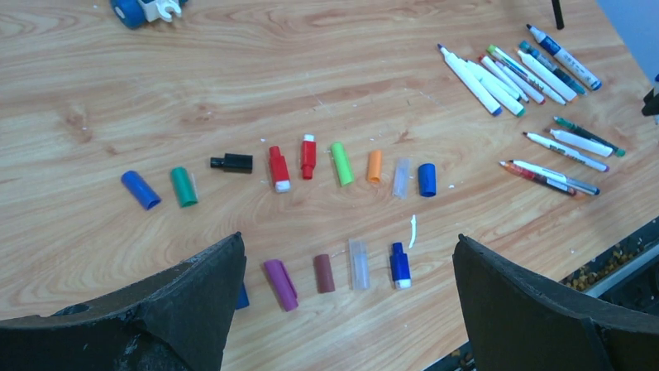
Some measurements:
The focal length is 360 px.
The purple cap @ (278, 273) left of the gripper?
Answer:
yes
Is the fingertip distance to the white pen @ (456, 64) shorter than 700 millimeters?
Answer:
yes
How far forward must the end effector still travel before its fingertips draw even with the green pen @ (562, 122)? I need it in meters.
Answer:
approx. 0.293 meters
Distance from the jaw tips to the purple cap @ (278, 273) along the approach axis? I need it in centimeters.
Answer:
approx. 5.0 centimeters
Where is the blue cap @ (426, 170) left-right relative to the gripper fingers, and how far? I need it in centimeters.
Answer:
right: 7.2 centimeters
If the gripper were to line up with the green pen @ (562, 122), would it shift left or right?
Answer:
right
